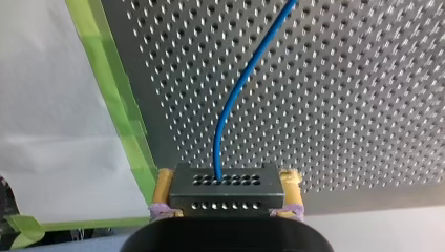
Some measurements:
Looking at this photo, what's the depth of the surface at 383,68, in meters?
I'd say 0.377 meters.
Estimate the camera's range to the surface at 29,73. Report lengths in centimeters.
I'd estimate 41.7 centimeters.
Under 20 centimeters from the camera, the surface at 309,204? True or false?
False.
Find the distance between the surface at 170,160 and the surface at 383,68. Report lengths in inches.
Straight line: 12.5 inches.
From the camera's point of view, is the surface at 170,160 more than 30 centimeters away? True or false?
True.
